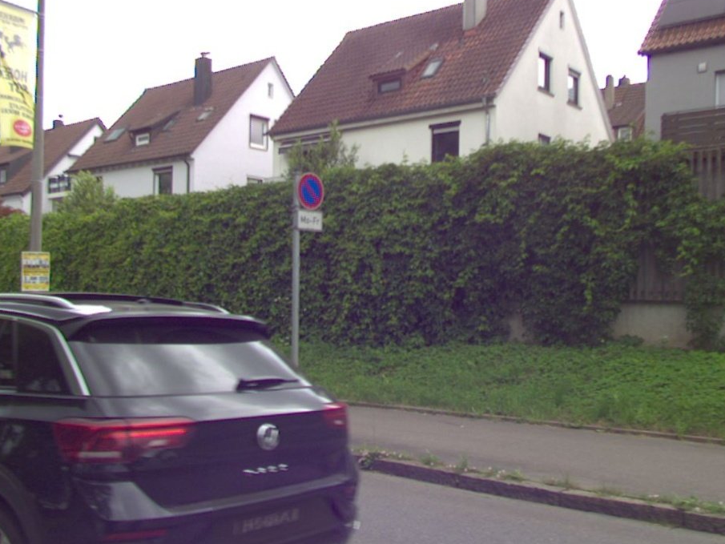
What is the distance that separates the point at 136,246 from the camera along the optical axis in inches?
708

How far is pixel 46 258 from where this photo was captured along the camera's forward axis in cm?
1767

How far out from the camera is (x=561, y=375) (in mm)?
11642

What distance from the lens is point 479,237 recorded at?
12445mm

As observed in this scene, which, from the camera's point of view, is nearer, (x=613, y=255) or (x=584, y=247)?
(x=613, y=255)

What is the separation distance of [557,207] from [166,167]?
27.3 meters

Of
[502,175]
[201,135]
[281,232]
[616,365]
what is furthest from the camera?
[201,135]

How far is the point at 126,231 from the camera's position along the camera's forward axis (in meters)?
18.3

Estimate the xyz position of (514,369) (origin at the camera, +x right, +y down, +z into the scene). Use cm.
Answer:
(230, 144, 1214)

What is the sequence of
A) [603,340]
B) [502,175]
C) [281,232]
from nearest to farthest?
1. [603,340]
2. [502,175]
3. [281,232]

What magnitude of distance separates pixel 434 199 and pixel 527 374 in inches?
123

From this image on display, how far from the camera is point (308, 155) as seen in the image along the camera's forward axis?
3070 cm

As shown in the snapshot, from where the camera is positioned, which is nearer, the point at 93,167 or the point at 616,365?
the point at 616,365

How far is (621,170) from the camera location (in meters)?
11.1

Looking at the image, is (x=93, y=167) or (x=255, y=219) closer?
(x=255, y=219)

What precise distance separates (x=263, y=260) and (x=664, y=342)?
7.45 m

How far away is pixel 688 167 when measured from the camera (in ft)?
35.1

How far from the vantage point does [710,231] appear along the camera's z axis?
34.1ft

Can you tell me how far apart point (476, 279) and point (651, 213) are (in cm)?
277

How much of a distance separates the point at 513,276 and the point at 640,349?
2.11m

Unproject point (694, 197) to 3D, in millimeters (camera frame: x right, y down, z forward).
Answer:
(4370, -950, 10673)

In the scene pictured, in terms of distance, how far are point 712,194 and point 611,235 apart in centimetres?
136

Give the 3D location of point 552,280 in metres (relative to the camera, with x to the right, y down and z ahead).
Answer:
(2.77, 0.12, 11.77)
